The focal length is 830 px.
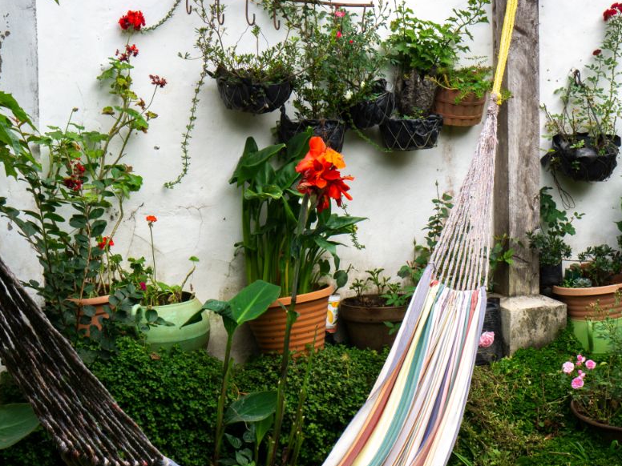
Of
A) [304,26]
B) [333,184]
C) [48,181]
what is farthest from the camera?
[304,26]

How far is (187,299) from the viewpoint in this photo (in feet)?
10.00

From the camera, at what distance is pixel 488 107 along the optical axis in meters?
3.07

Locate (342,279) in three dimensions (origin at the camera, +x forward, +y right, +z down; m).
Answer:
(3.13, 0.12, 0.18)

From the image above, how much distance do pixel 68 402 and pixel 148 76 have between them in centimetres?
179

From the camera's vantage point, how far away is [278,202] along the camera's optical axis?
9.92 ft

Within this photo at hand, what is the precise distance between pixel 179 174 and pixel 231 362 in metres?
0.79

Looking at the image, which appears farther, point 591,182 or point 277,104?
point 591,182

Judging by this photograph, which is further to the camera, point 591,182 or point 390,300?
point 591,182

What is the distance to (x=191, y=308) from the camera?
2.88 metres

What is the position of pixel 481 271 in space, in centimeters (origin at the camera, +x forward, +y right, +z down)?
(274, 57, 13)

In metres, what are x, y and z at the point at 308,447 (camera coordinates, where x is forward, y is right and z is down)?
(2.64, -0.01, 0.68)

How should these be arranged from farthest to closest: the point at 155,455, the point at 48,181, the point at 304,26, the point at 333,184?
the point at 304,26 > the point at 48,181 > the point at 333,184 > the point at 155,455

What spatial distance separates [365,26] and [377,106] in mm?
336

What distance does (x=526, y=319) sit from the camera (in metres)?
3.39

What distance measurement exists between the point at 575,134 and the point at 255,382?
1868mm

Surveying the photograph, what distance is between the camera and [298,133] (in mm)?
3091

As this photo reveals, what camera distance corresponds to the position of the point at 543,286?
3611 mm

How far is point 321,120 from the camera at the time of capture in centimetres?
310

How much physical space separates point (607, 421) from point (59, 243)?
73.4 inches

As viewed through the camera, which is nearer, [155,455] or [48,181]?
[155,455]

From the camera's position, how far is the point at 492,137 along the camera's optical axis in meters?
2.93

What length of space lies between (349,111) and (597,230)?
56.0 inches
